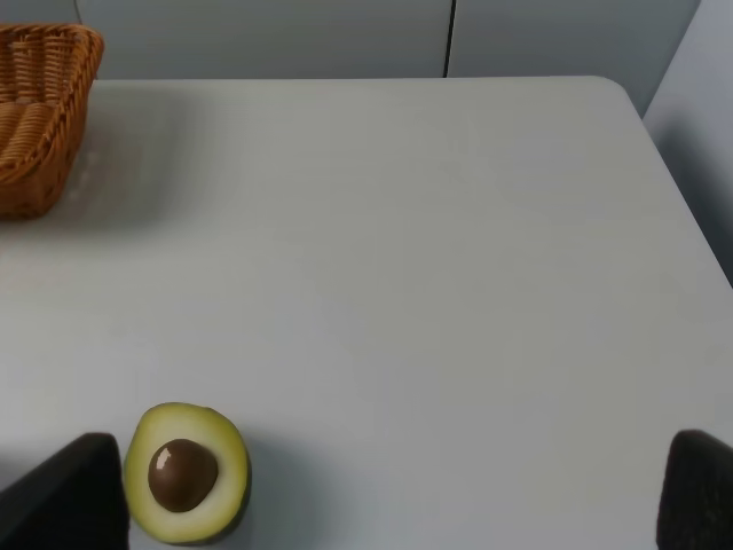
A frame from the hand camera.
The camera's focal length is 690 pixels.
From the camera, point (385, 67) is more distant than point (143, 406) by 28.1 cm.
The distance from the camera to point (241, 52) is 68.4 cm.
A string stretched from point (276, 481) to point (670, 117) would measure 54.5 cm.
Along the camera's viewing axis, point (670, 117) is 69.7 cm out.
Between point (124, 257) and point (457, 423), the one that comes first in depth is point (457, 423).
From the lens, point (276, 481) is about 38.9 cm away.
